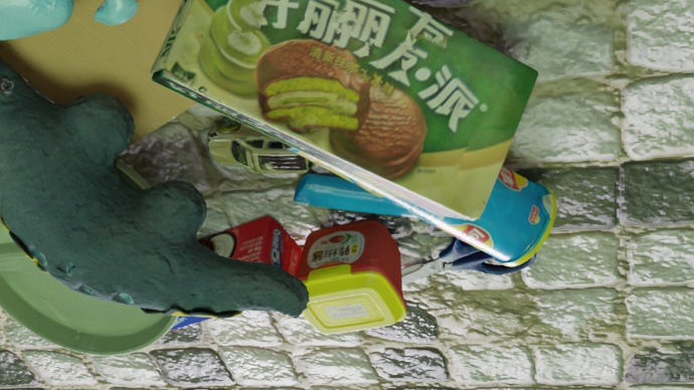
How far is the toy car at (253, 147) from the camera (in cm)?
74.7
